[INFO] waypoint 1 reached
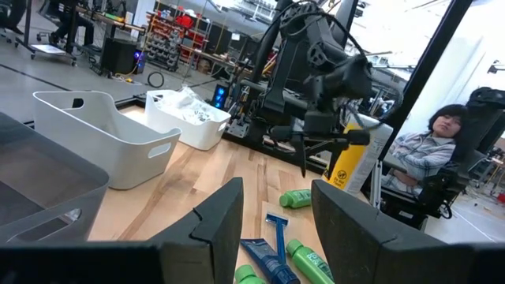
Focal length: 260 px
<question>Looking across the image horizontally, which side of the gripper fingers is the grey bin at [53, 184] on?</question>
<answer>Left</answer>
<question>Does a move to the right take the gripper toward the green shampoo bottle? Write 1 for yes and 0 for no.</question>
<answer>1</answer>
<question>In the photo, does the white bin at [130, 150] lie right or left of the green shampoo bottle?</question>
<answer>Left</answer>
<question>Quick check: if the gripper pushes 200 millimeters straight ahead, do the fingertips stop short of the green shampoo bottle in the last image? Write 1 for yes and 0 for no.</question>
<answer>0</answer>
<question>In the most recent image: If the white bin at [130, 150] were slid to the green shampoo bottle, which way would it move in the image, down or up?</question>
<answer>Down</answer>
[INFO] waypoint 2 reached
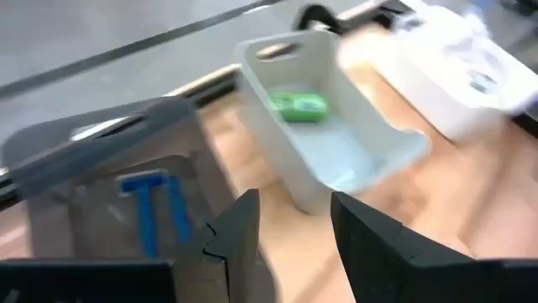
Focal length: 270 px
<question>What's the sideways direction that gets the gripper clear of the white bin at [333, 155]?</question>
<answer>Left</answer>
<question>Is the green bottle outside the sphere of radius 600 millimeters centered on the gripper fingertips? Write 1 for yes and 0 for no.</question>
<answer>0</answer>
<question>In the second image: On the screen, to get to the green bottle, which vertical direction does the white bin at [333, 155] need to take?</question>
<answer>Up</answer>
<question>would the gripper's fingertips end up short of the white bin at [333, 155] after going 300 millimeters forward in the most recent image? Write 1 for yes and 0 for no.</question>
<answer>0</answer>
